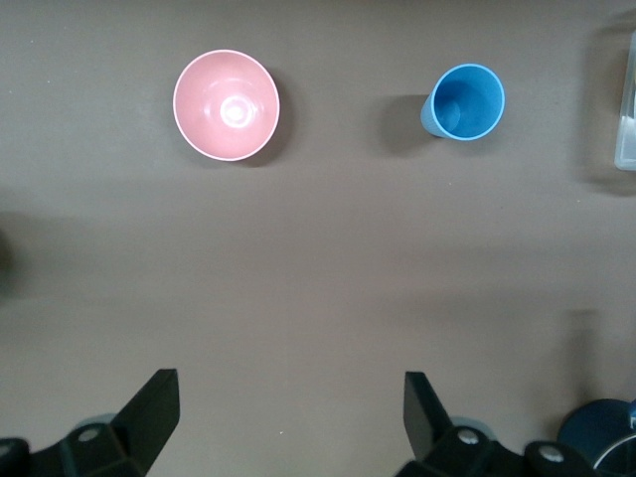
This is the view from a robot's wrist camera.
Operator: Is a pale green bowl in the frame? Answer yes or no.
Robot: no
